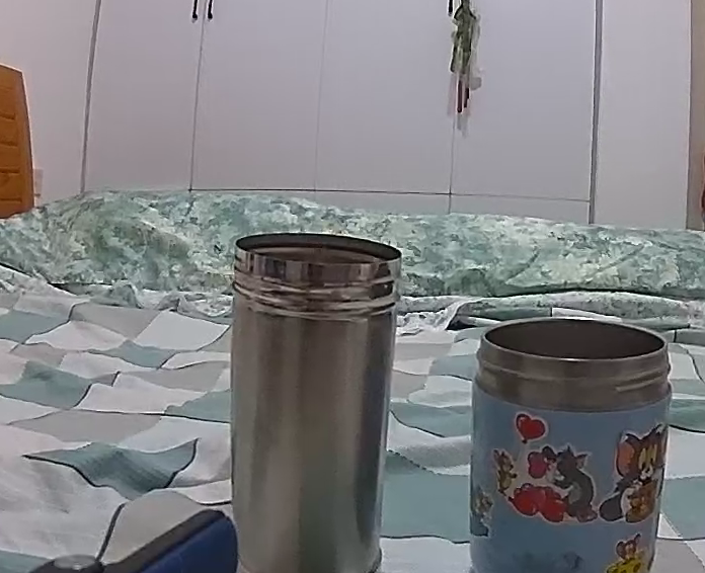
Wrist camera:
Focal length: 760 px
Query: Please determine whether point 188,259 is closer to the camera than point 442,43. Yes or no?
Result: yes
Query: Need depth of the blue cartoon cup from the camera. In m, please. A rough figure will do.
Result: roughly 0.3 meters
Query: Locate the rolled green quilt with one point.
Result: 484,253
Query: Say whether the tall steel cup is located less than 0.13 meters from the camera that shot this. Yes or no?
Result: no
Query: Locate the white wardrobe and estimate the distance from the camera (m).
Result: 363,9, 2.4 meters
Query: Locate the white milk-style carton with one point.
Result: white milk-style carton not visible
Query: please estimate depth for point 644,544
In m, please. A rough figure will do.
Result: roughly 0.3 meters
